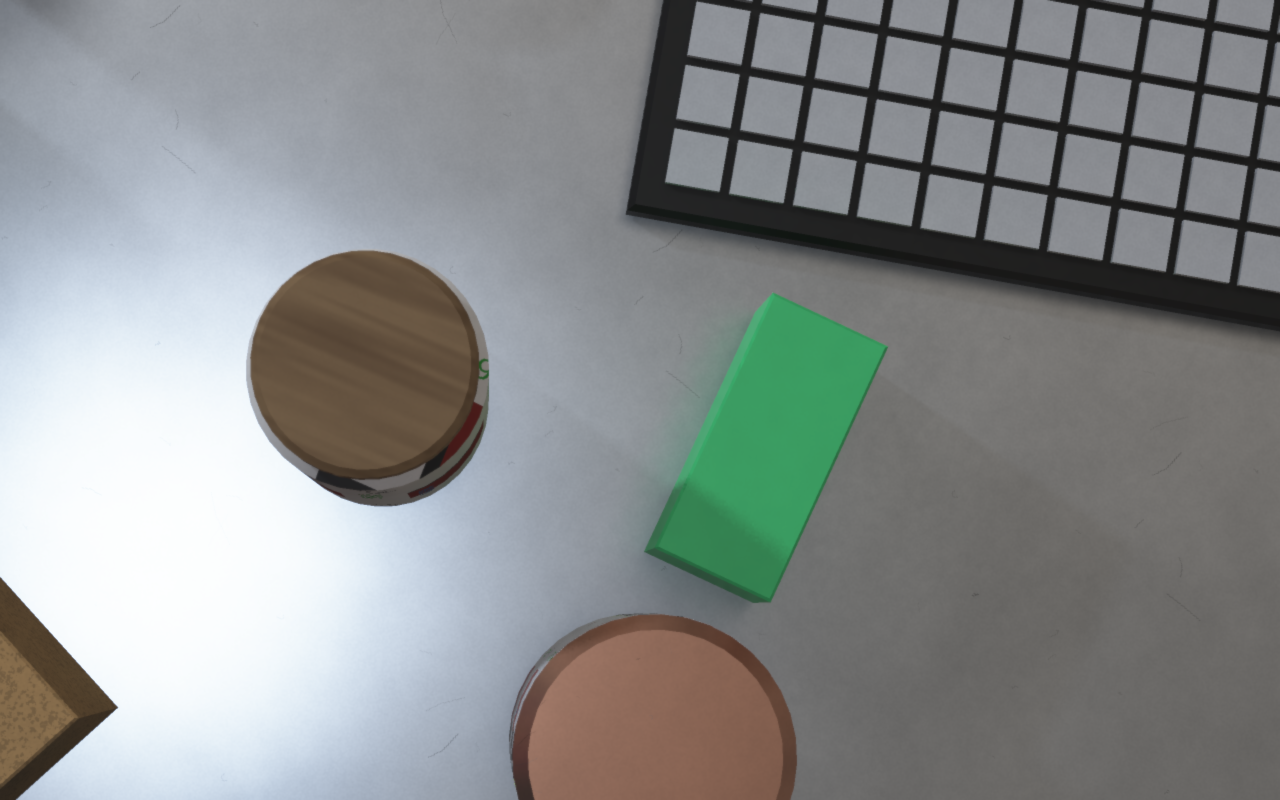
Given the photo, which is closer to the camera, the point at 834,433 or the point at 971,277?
the point at 834,433

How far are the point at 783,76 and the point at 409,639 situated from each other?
198 mm

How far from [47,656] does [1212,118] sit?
37.0 centimetres

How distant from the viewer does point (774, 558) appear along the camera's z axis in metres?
0.860

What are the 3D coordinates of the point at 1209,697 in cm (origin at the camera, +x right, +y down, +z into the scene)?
(16.9, 8.8, 92.3)

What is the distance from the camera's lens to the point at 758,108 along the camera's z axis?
2.989 ft

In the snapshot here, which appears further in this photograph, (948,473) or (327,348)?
(948,473)

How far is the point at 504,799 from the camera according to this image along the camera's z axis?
2.988ft

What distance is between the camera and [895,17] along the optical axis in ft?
3.002

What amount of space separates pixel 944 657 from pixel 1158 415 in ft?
0.317

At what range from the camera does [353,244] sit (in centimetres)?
92.0

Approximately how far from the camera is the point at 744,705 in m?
0.806

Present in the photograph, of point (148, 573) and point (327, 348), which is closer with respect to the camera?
point (327, 348)

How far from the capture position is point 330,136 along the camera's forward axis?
0.921 m

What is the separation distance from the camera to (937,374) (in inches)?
36.44

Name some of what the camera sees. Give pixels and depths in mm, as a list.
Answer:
- jar (370, 376): 769 mm

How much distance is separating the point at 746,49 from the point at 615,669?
20.8 centimetres

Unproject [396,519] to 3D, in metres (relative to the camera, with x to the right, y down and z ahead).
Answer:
(-0.071, 0.035, 0.915)
